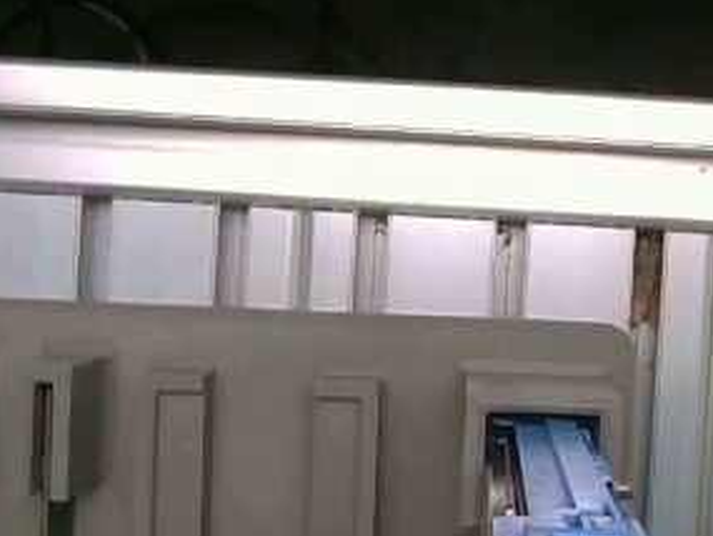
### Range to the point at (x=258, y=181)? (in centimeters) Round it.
approx. 29 centimeters

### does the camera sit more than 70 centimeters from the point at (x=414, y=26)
yep

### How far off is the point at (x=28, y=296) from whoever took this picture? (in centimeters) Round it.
approx. 30 centimeters

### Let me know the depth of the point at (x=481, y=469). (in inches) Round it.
approx. 10 inches

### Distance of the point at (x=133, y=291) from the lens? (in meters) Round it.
approx. 0.29 meters

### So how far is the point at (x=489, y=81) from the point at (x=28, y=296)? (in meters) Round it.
approx. 0.86 meters

